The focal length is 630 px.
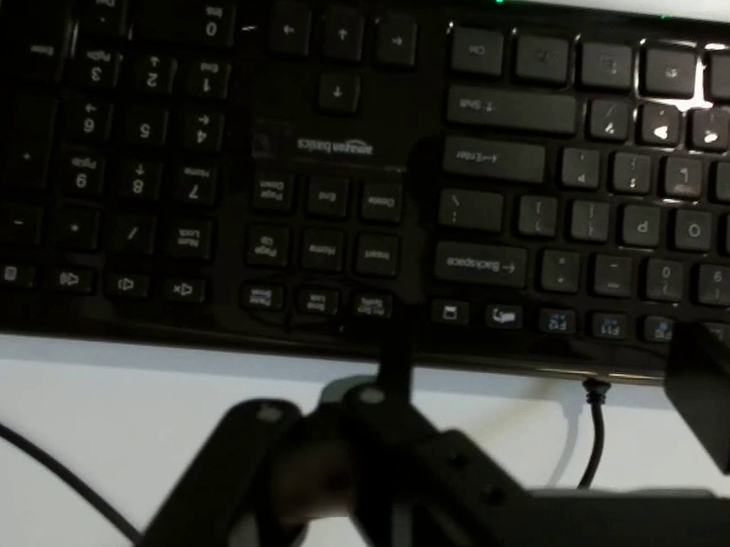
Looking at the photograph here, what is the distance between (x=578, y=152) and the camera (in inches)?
8.62

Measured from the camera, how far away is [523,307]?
217 mm

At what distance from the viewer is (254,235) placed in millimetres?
221

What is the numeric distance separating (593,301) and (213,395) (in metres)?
0.146

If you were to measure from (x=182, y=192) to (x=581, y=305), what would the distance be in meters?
0.145

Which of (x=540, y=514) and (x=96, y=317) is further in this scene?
(x=96, y=317)

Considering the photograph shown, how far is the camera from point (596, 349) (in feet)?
0.702

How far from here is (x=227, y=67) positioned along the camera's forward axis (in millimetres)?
227

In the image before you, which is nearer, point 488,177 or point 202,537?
point 202,537

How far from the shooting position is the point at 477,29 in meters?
0.225

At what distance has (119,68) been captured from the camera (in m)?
0.229

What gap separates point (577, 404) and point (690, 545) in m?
0.158

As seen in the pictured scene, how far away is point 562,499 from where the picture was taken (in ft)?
0.293

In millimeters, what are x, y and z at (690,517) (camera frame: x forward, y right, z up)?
(87, 47, -36)

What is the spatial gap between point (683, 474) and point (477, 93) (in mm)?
164

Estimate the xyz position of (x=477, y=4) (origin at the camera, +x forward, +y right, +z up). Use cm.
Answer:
(22.9, 4.1, 9.9)

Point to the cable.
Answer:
(597,393)

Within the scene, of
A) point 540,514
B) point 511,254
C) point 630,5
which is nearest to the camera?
point 540,514
